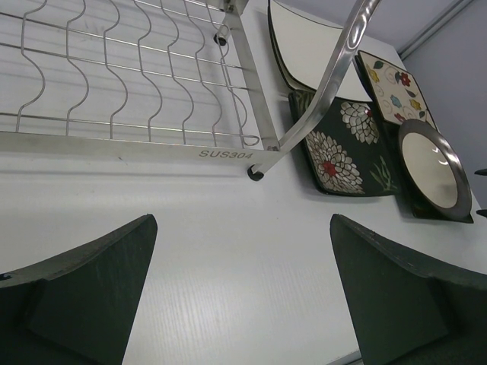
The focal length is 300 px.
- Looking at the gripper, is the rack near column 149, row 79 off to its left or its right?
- Left.
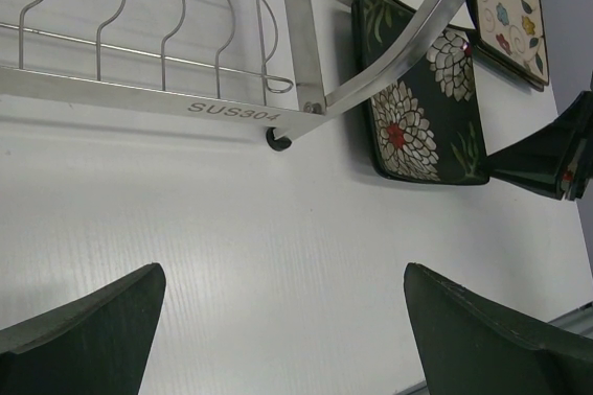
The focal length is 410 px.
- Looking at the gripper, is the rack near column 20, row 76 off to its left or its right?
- Left.
